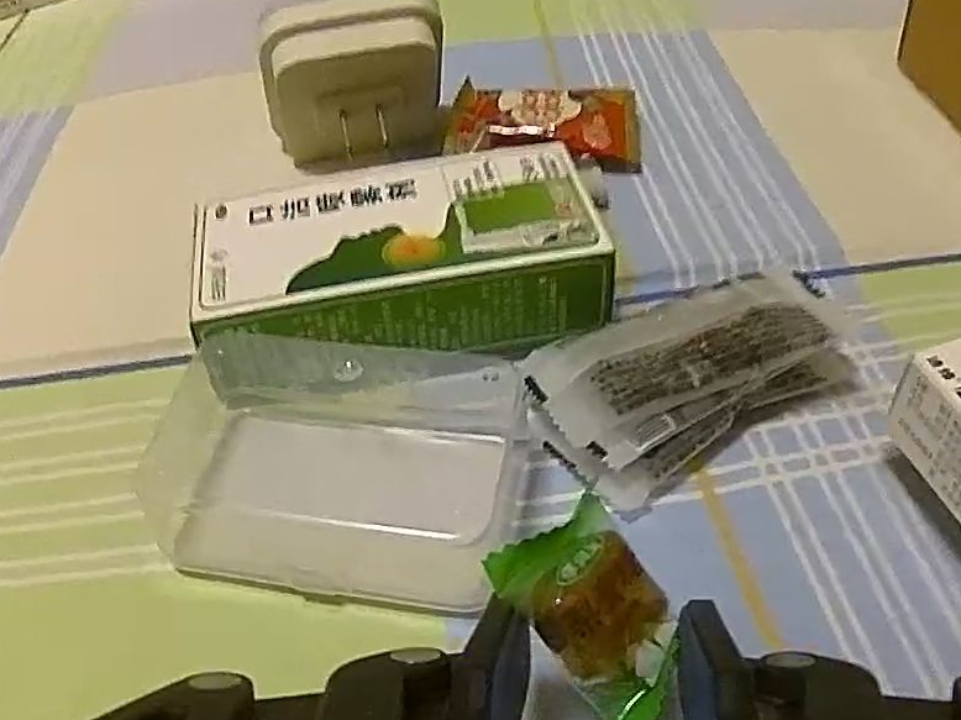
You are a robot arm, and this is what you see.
the green-and-white medicine box at (490, 247) to the white plug adapter at (346, 63) straight line (cm): 9.5
the green-and-white medicine box at (490, 247) length (cm): 11.2
greater camera distance (the white plug adapter at (346, 63), the green-and-white medicine box at (490, 247)): white plug adapter
